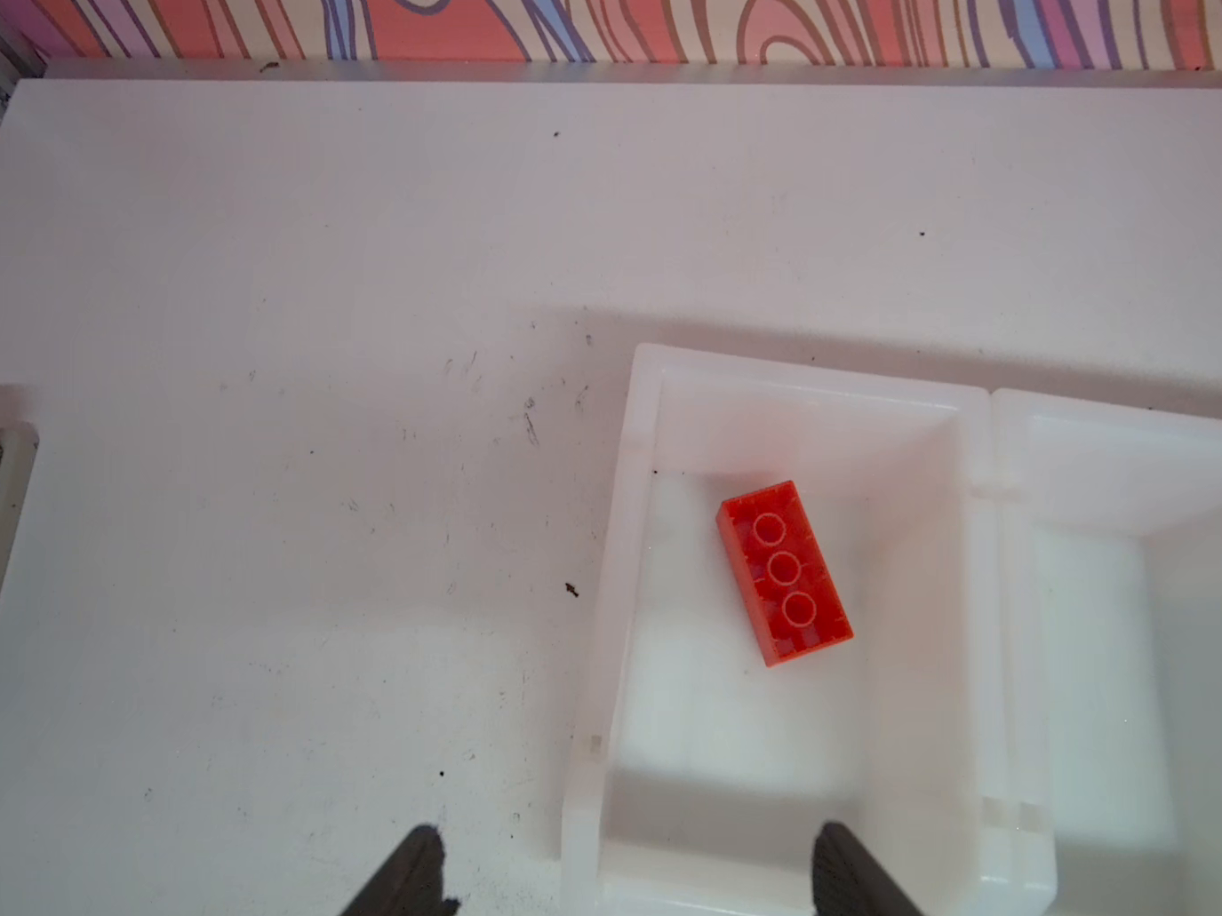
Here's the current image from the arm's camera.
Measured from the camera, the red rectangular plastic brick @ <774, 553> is 24 centimeters away.
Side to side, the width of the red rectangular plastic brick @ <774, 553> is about 3 centimeters.
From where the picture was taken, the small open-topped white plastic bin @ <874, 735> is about 24 centimeters away.
